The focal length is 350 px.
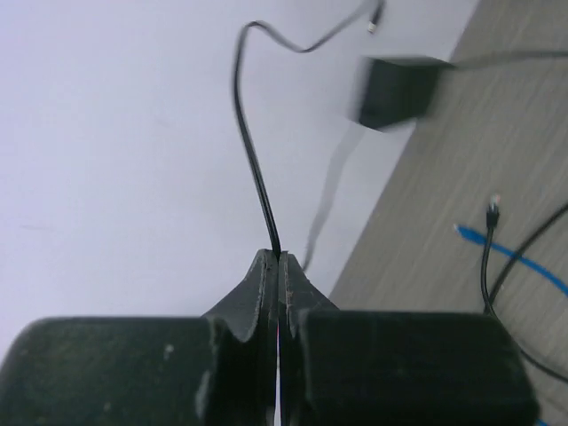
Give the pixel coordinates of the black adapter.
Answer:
(395, 89)

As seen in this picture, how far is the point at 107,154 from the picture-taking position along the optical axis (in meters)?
0.32

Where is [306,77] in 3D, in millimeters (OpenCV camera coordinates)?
(25, -155, 393)

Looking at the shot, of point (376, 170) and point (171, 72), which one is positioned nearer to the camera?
point (171, 72)

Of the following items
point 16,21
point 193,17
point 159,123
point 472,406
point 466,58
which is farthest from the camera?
point 466,58

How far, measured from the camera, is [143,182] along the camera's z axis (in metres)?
0.35

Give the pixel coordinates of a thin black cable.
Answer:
[253, 169]

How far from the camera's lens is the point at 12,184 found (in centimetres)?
28.9

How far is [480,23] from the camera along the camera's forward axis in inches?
18.48

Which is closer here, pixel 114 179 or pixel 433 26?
pixel 114 179

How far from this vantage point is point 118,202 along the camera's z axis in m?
0.35

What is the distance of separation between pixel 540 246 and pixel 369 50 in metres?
0.31

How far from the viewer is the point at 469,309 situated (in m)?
0.46

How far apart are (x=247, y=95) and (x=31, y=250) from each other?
257mm

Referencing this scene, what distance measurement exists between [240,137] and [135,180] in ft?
0.39

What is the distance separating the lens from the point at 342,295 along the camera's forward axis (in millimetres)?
633

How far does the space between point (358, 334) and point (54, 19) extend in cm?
31.9

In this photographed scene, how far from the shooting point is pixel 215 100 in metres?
0.35

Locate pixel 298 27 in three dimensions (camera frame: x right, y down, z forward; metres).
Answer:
(0.014, -0.193, 0.356)
